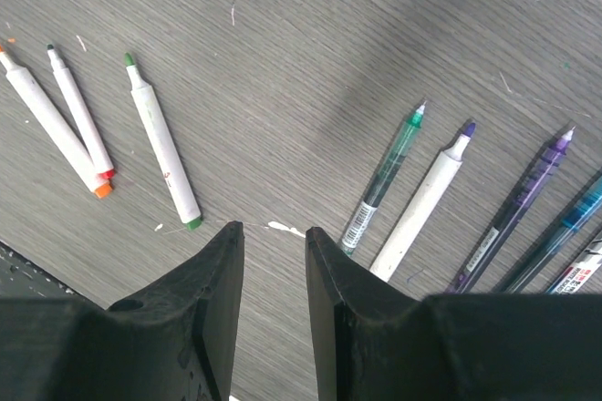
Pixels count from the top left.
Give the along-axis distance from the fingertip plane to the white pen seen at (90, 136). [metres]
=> 0.101m
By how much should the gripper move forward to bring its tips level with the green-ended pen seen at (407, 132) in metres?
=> 0.075m
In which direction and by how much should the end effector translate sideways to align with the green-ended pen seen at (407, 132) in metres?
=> Right 0.071m
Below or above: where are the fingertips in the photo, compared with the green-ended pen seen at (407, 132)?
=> Below
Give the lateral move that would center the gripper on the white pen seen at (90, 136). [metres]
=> Left 0.116m
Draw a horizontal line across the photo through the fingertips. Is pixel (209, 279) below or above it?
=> Below
